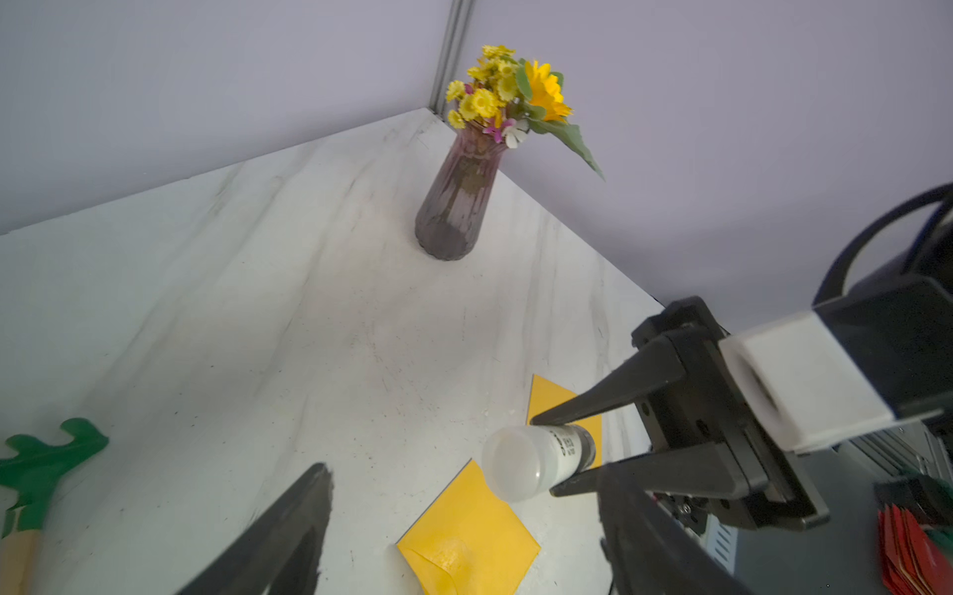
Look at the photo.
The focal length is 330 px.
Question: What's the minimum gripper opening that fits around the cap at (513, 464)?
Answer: ~2.4 cm.

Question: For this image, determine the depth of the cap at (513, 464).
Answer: ~13.2 cm.

